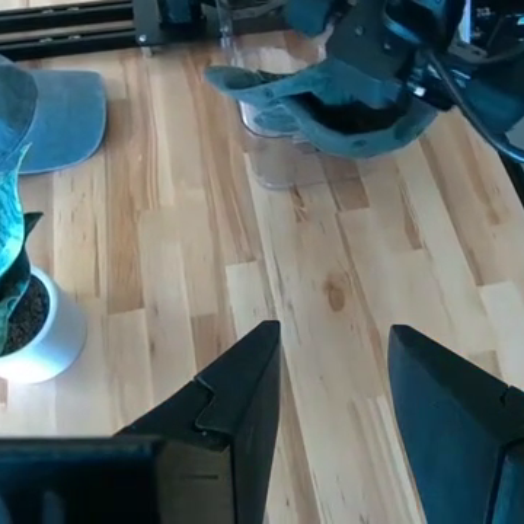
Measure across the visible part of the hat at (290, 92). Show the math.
Physical size ≈ 18.8 cm
Edges: (215, 65), (416, 138)
Size in the image = sqrt((416 - 215)^2 + (138 - 65)^2) = 214 px
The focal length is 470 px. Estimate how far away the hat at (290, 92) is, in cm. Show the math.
Depth = focal length * physical size / size in the image = 470 * 18.8 / 214 = 41.3 cm
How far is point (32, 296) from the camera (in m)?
0.41
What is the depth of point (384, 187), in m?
0.57
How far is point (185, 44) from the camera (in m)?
0.65
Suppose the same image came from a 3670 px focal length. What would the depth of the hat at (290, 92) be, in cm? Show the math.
Depth = focal length * physical size / size in the image = 3670 * 18.8 / 214 = 322.4 cm
